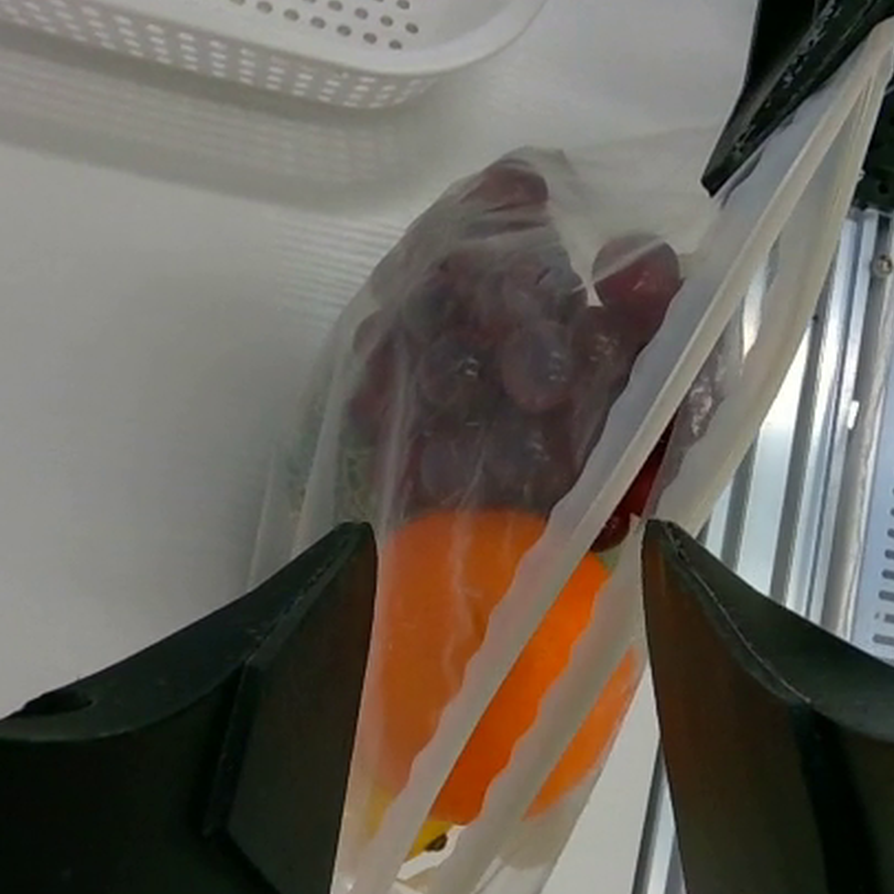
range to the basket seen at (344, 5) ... 39.0 centimeters
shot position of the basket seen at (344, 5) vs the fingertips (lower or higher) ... Higher
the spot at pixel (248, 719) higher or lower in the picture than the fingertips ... Lower
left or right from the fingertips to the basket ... Left
